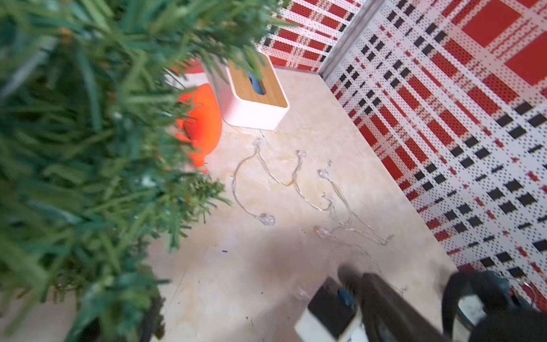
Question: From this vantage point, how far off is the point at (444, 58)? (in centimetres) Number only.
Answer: 59.1

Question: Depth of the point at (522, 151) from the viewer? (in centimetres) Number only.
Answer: 52.1

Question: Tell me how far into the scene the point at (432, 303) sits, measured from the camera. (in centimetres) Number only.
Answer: 46.9

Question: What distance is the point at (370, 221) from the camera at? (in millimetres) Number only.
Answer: 507

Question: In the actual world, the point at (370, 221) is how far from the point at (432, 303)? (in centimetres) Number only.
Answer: 15.8

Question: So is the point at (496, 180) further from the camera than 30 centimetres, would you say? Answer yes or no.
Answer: yes

